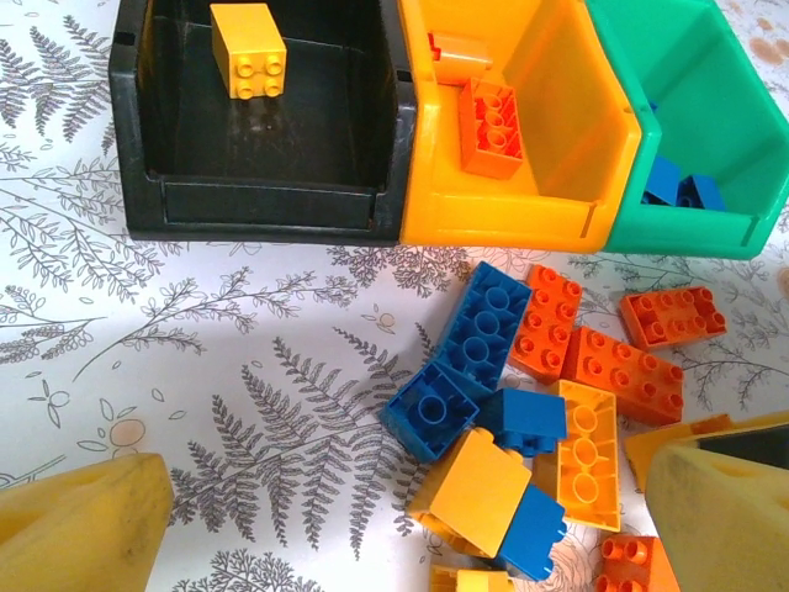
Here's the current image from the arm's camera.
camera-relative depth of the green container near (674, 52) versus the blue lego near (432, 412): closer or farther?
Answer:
Farther
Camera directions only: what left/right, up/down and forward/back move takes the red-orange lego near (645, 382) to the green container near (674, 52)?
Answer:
Right: 3.0 inches, up: 8.9 inches, forward: 4.1 inches
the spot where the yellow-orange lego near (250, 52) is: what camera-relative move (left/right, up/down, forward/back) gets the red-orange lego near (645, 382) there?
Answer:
Left: 8.2 inches, up: 7.0 inches, forward: 0.4 inches
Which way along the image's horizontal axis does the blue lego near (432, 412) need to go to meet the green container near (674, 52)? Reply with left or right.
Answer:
Right
